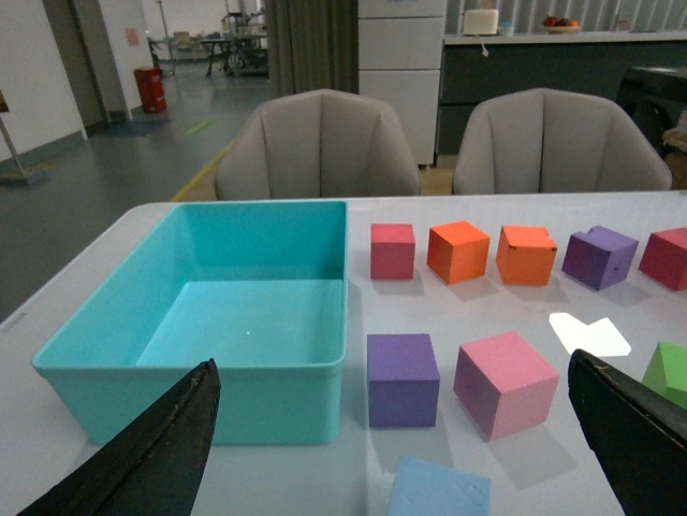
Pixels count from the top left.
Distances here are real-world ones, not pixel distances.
[request] So how far is the spot at column 517, row 266 from the spot at column 258, row 442? Reply in plain English.
[reply] Around 0.389 metres, point to point.
[request] Ranking the spot at column 553, row 175 and the spot at column 258, row 442 by distance from the camera, which comes out farther? Reply in plain English.
[reply] It would be the spot at column 553, row 175.
[request] Depth-wise, the spot at column 345, row 375 or the spot at column 517, row 266: which comes first? Reply in plain English.
[reply] I'd say the spot at column 345, row 375.
[request] The spot at column 482, row 259: more than 1 metre from the lens or not?
[reply] Nope.
[request] What is the true 3D distance from the spot at column 345, row 375 to the spot at column 651, row 476? Reply in plain English.
[reply] approx 0.375 metres
[request] The spot at column 430, row 278 — depth? Reply in plain English.
[reply] Maybe 0.599 metres.
[request] Please report the distance between the lens and the spot at column 651, row 476. Reply in plain English.
[reply] Depth: 0.077 metres.
